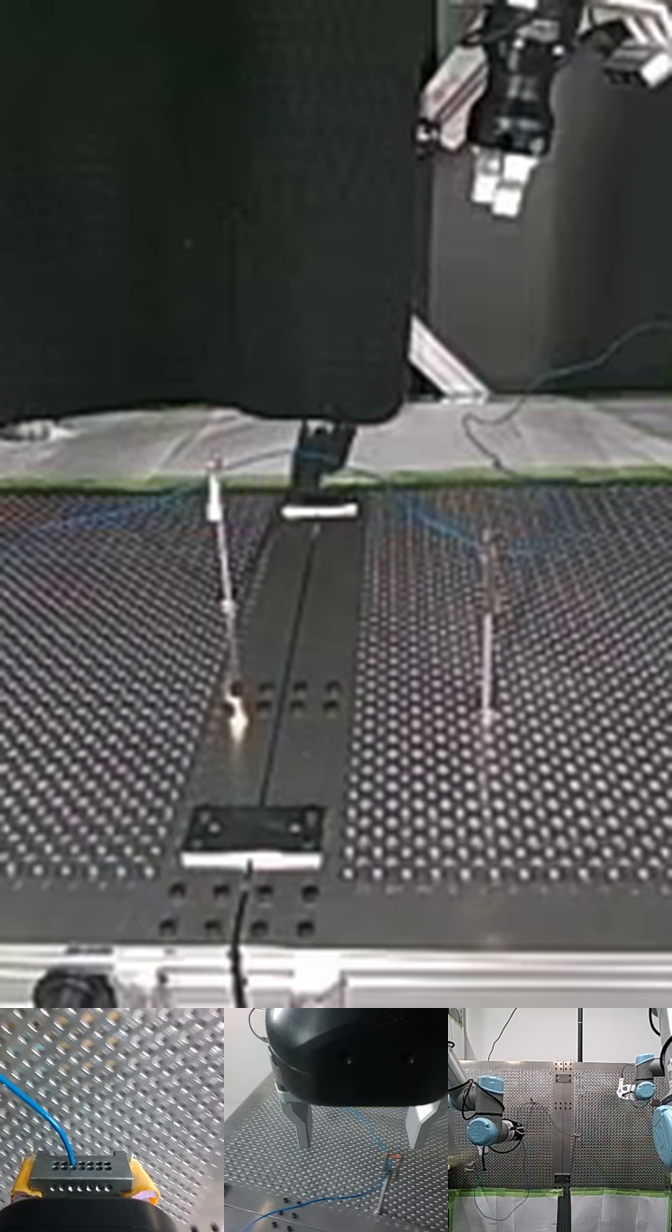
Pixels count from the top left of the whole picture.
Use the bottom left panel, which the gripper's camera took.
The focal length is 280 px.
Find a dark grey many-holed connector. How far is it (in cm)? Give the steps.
Location: (81, 1171)
Edge pixels: (30, 1174), (132, 1174)
Span in the image = 132 − 30 = 102 px
Real span ≈ 4.1 cm
Depth = focal length × real span ÷ span in the image = 280 × 4.1 ÷ 102 = 11.3 cm
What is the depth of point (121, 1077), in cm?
25.0
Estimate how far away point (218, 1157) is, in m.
0.322
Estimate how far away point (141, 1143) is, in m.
0.301
